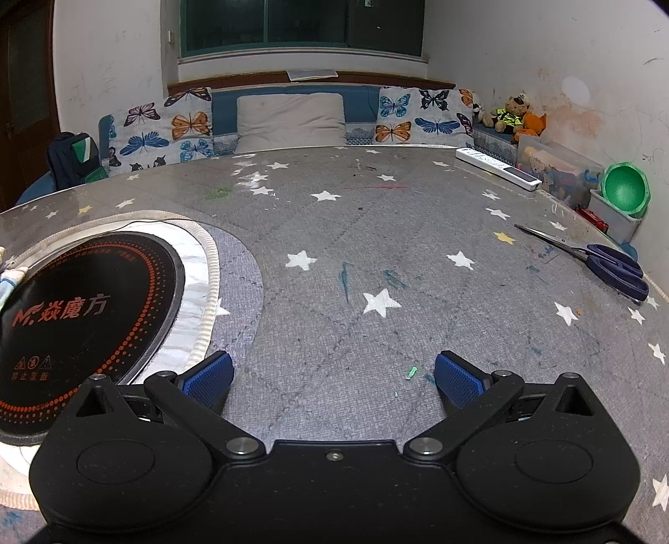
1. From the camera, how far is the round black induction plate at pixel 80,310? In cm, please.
The round black induction plate at pixel 80,310 sits about 17.9 cm away.
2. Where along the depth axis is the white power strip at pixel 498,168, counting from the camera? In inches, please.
17.0 in or so.
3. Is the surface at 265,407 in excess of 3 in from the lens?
Yes
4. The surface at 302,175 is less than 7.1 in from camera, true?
No
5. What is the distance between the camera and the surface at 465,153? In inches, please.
18.6 in.
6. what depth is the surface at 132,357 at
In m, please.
That's 0.155 m.
